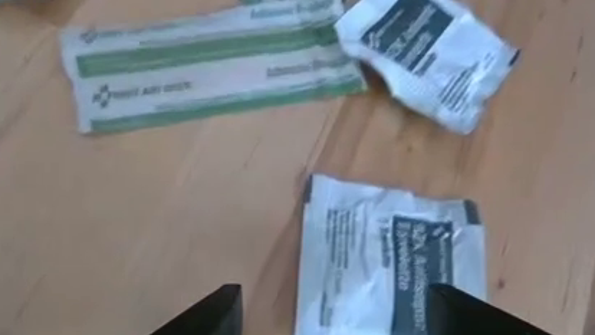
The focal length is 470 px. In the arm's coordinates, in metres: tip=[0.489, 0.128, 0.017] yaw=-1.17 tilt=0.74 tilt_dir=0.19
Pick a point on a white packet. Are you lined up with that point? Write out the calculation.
White packet: at (390, 268)
Where the gripper would land if lowered straight down: (325, 313)
Gap right in the image ≈ 0.019 m
Gap up in the image ≈ 0.014 m
Image right, in the arm's axes = (cos(yaw), sin(yaw)) = (cos(-1.17), sin(-1.17)) = (0.390, -0.921)
Image up, in the arm's axes = (-sin(yaw), cos(yaw)) = (0.921, 0.390)
Move = gap right × image right + gap up × image up = 0.019 × (0.390, -0.921) + 0.014 × (0.921, 0.390) = (0.020, -0.012) m
Goal = tip + move = (0.489, 0.128) + (0.020, -0.012) = (0.509, 0.116) m
Length of the move = √(0.020² + (-0.012)²) = 0.023 m
Lined up (within 0.02 m)? 0.023 ≥ 0.02, so no
